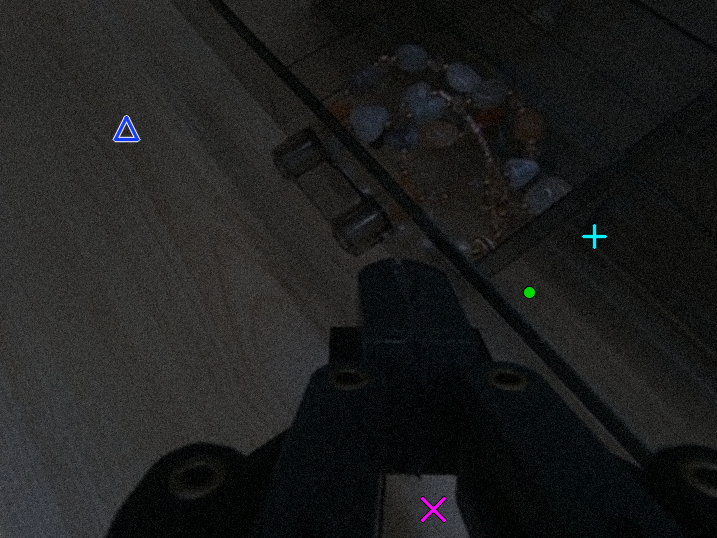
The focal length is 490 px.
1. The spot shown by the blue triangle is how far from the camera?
18.7 cm
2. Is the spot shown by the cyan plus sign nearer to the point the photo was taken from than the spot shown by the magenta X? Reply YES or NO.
NO
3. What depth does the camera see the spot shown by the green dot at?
15.3 cm
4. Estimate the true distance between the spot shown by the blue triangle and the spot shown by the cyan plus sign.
17.5 cm
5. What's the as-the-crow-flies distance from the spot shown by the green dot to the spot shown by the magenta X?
7.1 cm
